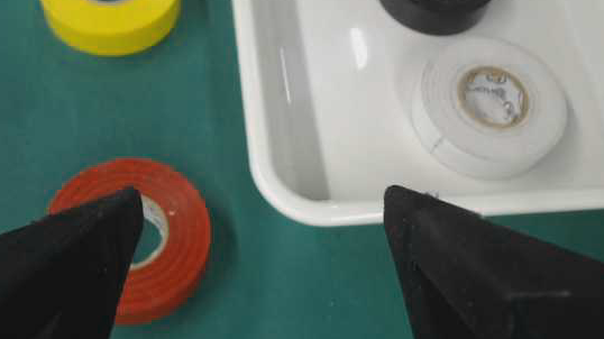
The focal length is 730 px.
| the white tape roll grasp width (centimeters) | 7.3 |
| the white tape roll distance from viewpoint (centimeters) | 37.5 |
